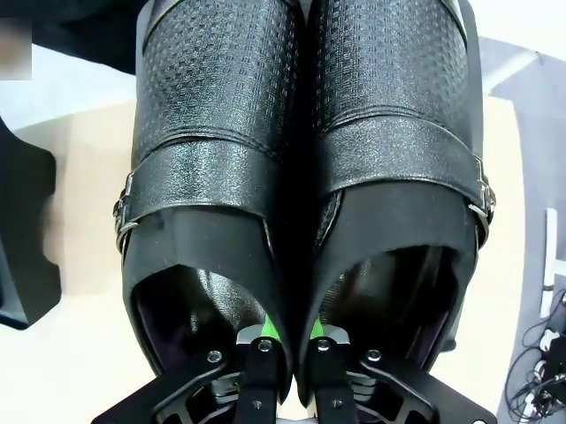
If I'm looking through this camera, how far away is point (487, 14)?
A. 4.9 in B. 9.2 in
B
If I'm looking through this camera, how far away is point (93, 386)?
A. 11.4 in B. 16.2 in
A
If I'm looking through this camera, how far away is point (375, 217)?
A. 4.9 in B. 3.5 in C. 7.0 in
B
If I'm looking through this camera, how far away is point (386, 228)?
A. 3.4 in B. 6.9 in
A
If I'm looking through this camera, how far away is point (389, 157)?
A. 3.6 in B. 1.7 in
A
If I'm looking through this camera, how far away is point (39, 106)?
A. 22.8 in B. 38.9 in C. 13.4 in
B
